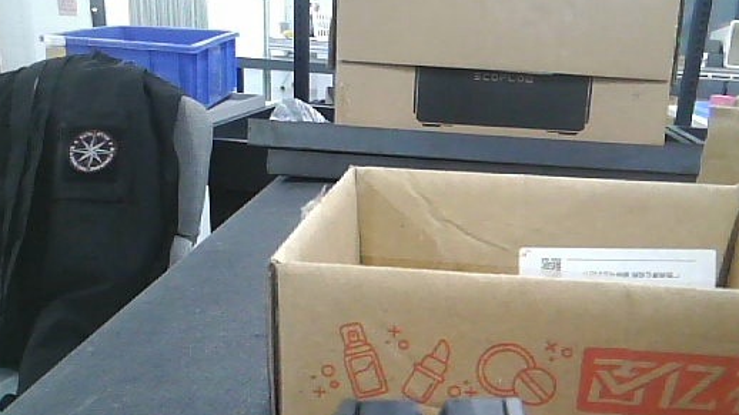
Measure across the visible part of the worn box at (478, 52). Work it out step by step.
Real size ≈ 47.2 cm
Opposite edges: (333, 44), (672, 63)
Apparent size = sqrt((672 - 333)^2 + (63 - 44)^2) = 340 px
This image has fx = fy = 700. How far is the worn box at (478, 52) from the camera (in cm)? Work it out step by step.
Distance = focal length * real size / apparent size = 700 * 47.2 / 340 = 97.2 cm
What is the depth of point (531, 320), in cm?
22.2
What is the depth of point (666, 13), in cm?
93.3
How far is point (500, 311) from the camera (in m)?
0.22
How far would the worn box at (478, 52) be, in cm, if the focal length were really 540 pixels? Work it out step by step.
Distance = focal length * real size / apparent size = 540 * 47.2 / 340 = 75.0 cm
